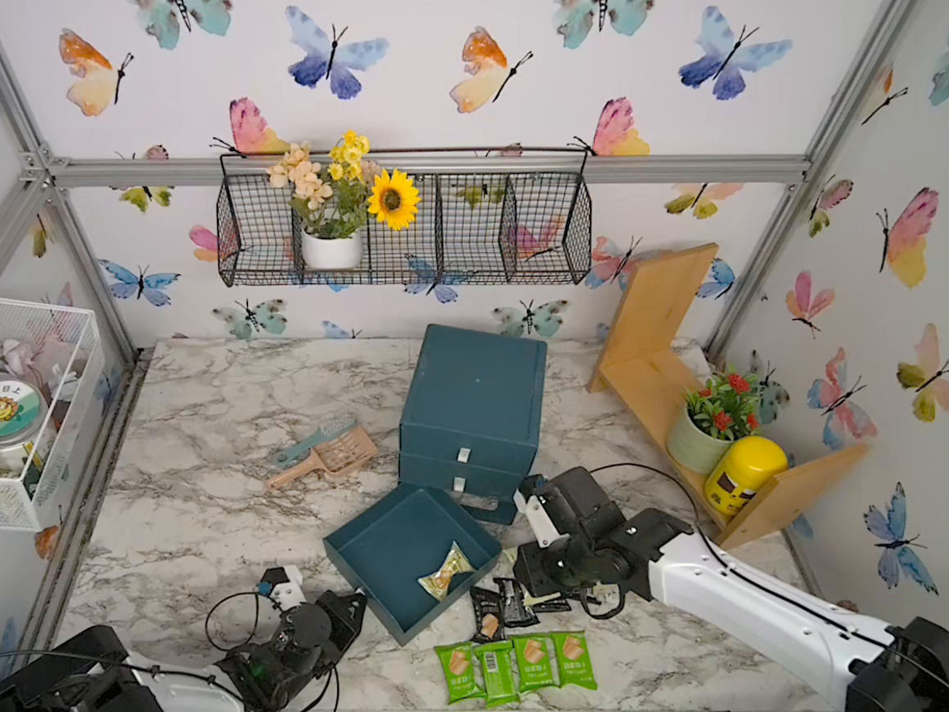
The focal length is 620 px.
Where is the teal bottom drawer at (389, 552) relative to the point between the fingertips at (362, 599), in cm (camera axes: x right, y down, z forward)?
3.8, -5.3, 6.7
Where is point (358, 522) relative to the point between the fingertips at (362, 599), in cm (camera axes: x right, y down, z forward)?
-0.8, -10.2, 4.4
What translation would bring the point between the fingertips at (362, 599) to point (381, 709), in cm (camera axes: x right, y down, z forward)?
2.8, 12.8, -6.0
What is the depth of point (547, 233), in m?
1.016
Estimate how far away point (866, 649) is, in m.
0.445
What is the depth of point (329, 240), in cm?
92.8
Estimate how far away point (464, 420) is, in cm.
83.8
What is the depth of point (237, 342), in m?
1.247
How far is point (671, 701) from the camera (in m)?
0.826
